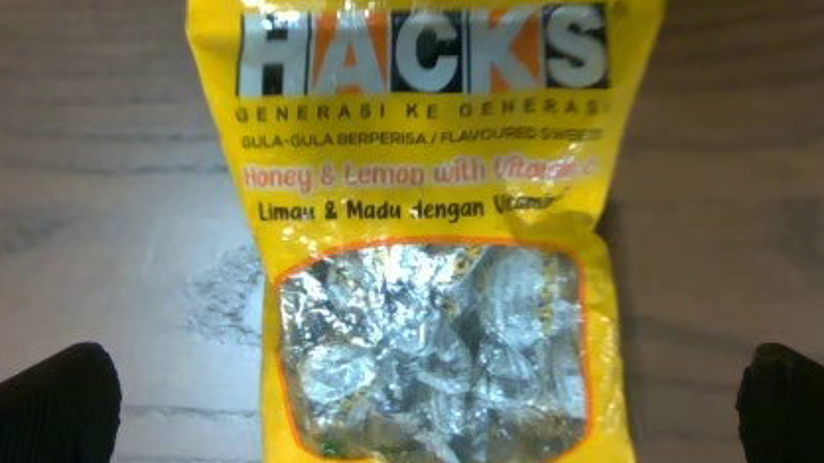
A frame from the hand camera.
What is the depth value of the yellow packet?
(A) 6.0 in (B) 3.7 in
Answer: A
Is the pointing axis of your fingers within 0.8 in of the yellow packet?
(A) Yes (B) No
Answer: B
